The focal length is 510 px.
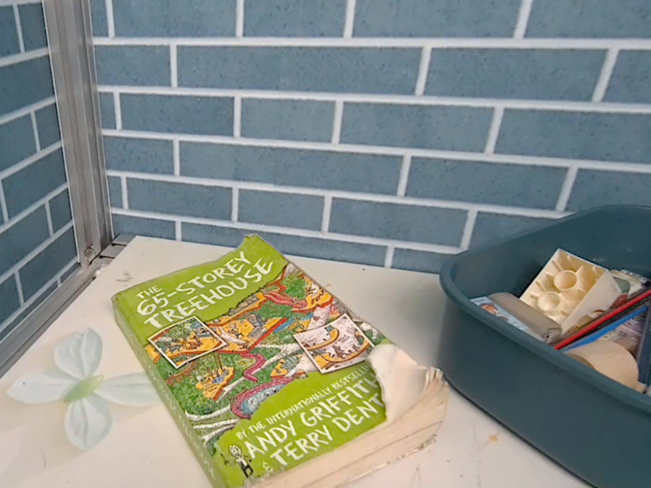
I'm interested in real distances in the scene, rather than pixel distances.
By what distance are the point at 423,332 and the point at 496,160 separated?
14.3 centimetres

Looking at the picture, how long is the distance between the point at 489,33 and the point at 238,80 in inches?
7.59

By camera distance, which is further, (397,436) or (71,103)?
(71,103)

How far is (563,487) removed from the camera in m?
0.303

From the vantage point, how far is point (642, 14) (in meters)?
0.425

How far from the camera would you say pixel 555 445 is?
311 millimetres

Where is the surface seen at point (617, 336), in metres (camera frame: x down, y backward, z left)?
(0.060, -0.401, -0.184)

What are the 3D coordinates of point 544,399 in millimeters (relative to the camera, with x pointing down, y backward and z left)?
(78, -306, -109)

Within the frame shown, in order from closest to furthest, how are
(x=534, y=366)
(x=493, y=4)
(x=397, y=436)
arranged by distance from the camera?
(x=397, y=436) < (x=534, y=366) < (x=493, y=4)

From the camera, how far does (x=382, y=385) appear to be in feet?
0.912

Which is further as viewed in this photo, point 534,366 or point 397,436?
point 534,366

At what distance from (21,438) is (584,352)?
0.328m

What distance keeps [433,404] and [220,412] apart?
113mm

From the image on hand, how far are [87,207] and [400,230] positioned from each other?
1.021 ft

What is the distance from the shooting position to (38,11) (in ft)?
1.358

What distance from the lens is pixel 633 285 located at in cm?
45.8

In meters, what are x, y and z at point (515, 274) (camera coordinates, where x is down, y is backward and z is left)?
(0.023, -0.422, -0.129)

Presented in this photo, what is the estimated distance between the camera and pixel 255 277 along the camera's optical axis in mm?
376

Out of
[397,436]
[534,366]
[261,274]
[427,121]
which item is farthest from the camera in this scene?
[427,121]

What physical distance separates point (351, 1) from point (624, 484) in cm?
34.2

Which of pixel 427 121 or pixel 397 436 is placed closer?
pixel 397 436

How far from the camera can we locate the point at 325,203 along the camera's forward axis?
493 mm

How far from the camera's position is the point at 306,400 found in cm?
27.8
